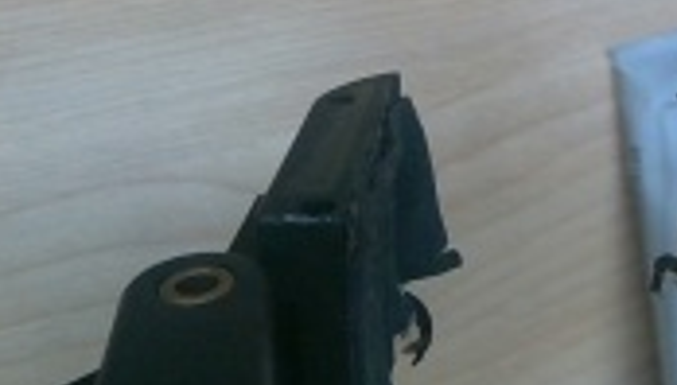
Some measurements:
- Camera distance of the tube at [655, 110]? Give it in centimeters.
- About 19.4 centimeters
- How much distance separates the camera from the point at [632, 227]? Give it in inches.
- About 7.7 inches
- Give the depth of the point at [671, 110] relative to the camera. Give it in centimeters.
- About 19.2 centimeters
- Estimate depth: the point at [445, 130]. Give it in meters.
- About 0.202 meters
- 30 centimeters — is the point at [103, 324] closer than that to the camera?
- Yes
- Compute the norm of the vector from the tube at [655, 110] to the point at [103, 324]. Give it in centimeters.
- About 13.4 centimeters
